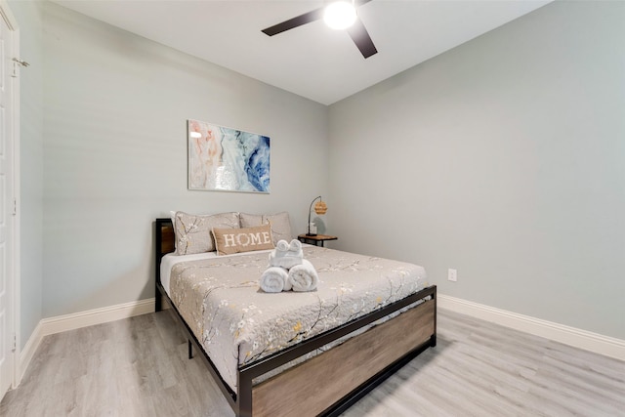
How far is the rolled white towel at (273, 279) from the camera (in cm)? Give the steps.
Opposite edges: (259, 284), (290, 285)
True size ~ 16.9 cm
Size in pixels = sqrt((290 - 259)**2 + (285 - 284)**2) = 31 px
Focal length ~ 260 px
Distance = focal length * true size / size in pixels = 260 * 16.9 / 31 = 141.7 cm
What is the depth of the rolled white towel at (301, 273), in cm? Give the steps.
Opposite edges: (303, 259), (303, 292)
True size ~ 17.8 cm
Size in pixels = 292 - 259 = 33 px
Distance = focal length * true size / size in pixels = 260 * 17.8 / 33 = 140.2 cm
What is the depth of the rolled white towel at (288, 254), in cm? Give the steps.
Opposite edges: (270, 254), (303, 254)
True size ~ 19.5 cm
Size in pixels = 303 - 270 = 33 px
Distance = focal length * true size / size in pixels = 260 * 19.5 / 33 = 153.6 cm
